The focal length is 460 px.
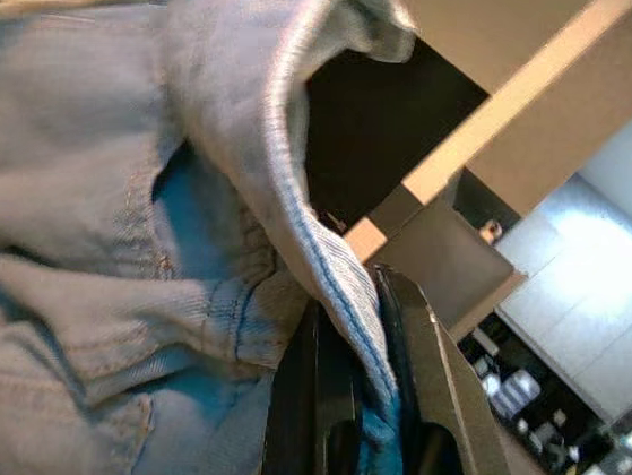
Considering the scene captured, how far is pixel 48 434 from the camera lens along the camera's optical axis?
0.107 m

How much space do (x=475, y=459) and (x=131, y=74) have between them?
11.3cm

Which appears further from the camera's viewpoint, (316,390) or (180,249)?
(180,249)

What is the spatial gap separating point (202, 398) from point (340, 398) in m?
0.048

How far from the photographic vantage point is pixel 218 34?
0.100 meters

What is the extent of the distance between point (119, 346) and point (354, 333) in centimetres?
5.9

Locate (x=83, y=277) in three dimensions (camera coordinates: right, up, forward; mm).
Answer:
(-57, -10, 113)

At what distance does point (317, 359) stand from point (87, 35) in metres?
0.111

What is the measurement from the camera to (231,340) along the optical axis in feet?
0.328

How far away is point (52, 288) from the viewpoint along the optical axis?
0.112 metres

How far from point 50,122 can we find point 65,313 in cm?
5.1

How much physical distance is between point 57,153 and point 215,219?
48 mm

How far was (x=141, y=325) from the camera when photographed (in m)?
0.103

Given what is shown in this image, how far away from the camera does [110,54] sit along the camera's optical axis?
0.391 ft

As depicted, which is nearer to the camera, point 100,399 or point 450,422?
point 450,422

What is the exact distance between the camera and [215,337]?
10.0 cm

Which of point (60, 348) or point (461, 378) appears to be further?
point (60, 348)

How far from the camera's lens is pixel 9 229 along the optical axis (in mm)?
119

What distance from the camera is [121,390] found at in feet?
0.344

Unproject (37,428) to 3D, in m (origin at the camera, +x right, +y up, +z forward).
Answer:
(-0.065, -0.045, 0.108)

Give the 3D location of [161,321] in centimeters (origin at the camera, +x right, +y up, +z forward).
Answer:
(-3.5, -1.9, 10.2)
